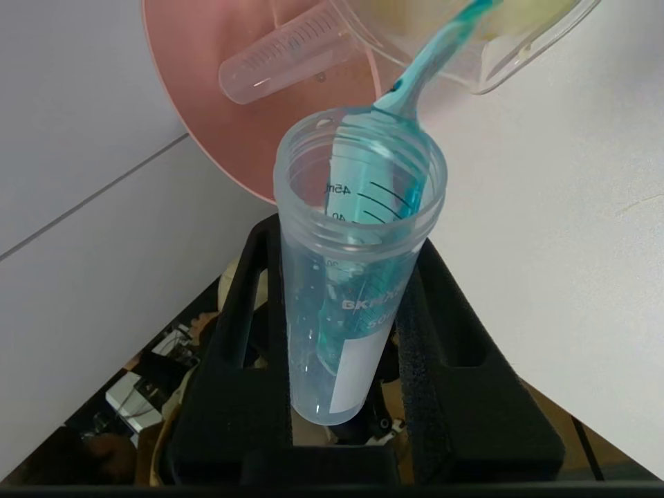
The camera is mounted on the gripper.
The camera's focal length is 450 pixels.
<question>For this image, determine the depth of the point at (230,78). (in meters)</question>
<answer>0.251m</answer>
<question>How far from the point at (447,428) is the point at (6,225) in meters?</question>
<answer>0.351m</answer>
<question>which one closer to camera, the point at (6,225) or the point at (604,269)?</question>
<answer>the point at (604,269)</answer>
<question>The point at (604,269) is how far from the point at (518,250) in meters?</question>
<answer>0.047m</answer>
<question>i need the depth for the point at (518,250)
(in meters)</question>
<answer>0.291m</answer>
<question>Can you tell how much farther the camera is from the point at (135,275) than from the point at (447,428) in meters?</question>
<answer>0.434m</answer>
